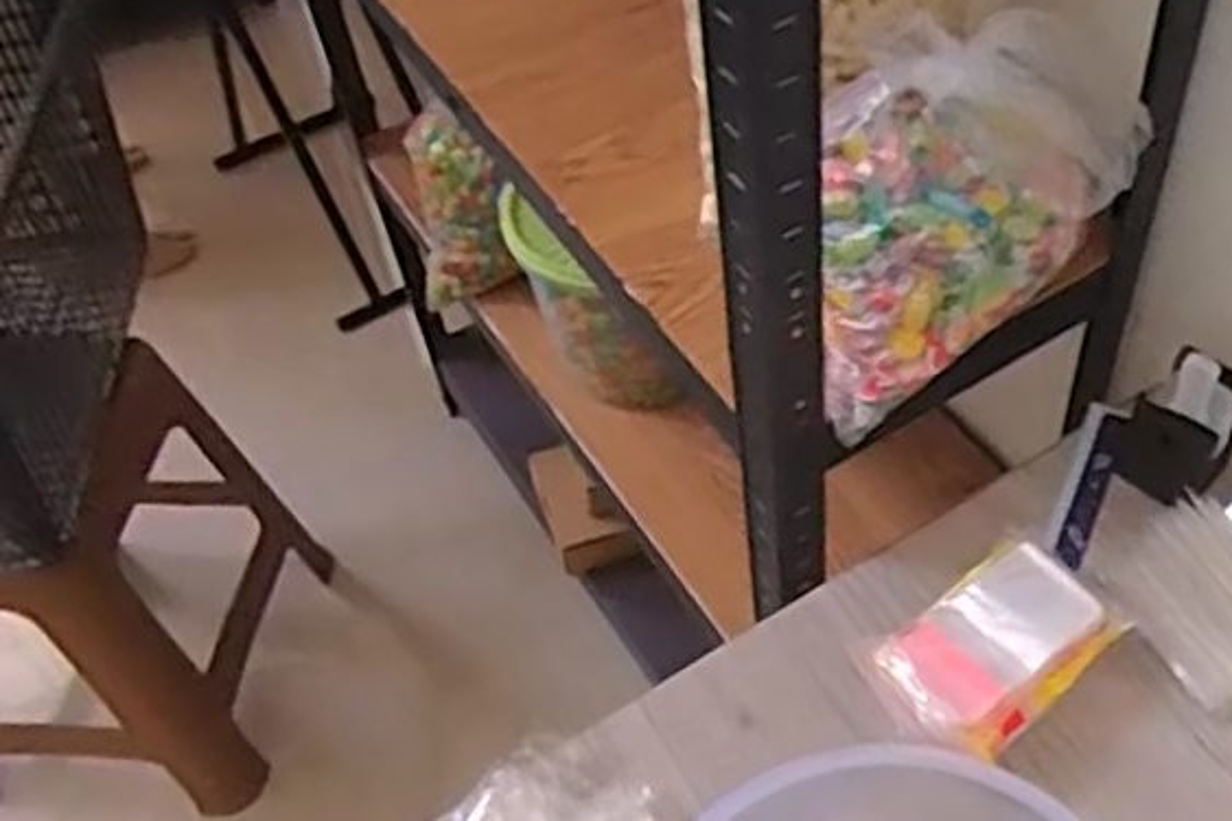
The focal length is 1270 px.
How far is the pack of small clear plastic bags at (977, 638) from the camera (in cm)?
72.6
